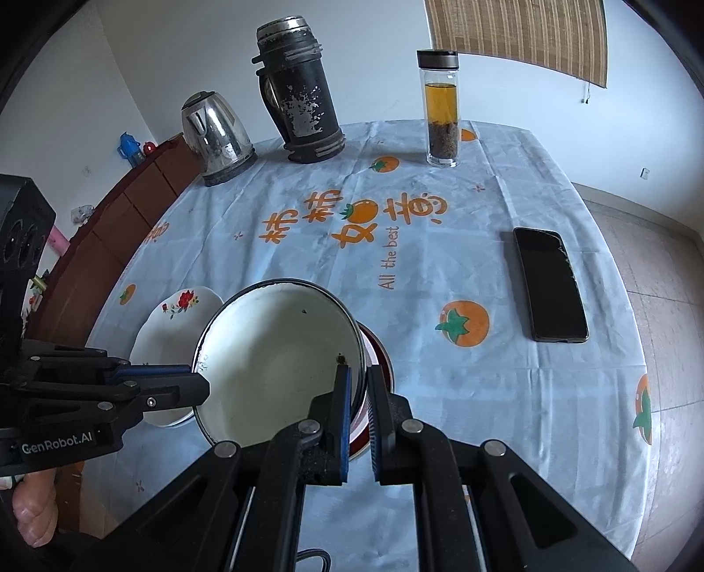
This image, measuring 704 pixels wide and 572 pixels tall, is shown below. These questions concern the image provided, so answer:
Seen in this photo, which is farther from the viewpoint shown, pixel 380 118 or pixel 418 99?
pixel 380 118

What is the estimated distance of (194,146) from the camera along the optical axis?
504 mm

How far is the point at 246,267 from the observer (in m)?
0.368

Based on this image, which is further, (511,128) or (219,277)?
(511,128)

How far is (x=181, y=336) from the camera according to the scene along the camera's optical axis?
11.82 inches

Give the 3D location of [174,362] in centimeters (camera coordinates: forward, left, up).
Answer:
(28.1, 22.9, -7.5)

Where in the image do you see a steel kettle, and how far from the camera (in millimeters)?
[216,137], 500 millimeters

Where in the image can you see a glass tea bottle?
(440, 110)

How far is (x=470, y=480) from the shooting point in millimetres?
65

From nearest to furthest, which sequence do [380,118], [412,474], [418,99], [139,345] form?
[412,474] < [139,345] < [418,99] < [380,118]

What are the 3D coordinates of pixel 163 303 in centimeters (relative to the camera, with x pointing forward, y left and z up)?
(30.3, 26.2, -0.1)

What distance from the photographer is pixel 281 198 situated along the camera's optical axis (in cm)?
45.3

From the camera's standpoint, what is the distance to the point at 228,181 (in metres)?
0.570

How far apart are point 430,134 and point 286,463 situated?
0.503 meters

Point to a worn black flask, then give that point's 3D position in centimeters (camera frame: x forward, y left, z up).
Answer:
(302, 93), at (38.8, 9.9, 39.3)

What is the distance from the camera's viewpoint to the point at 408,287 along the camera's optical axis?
11.69 inches

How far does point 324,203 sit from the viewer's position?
16.45 inches

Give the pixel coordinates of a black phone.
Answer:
(550,284)

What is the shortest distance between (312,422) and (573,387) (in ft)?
0.859

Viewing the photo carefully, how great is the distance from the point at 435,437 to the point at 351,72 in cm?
188.3

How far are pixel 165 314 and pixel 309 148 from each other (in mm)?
418
